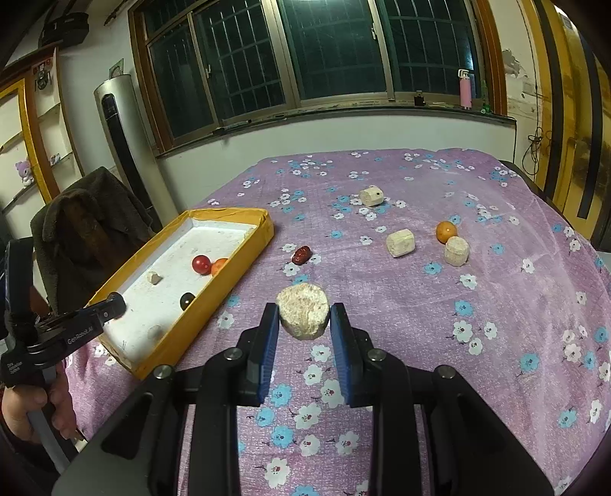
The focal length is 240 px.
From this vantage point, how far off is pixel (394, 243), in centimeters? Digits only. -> 26.7
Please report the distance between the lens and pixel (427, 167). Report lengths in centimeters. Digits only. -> 48.1
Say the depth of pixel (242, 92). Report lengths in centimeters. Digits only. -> 140.4
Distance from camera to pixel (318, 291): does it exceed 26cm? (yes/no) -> No.
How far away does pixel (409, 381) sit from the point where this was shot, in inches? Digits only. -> 2.3
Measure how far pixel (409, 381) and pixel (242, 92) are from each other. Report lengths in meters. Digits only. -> 1.875
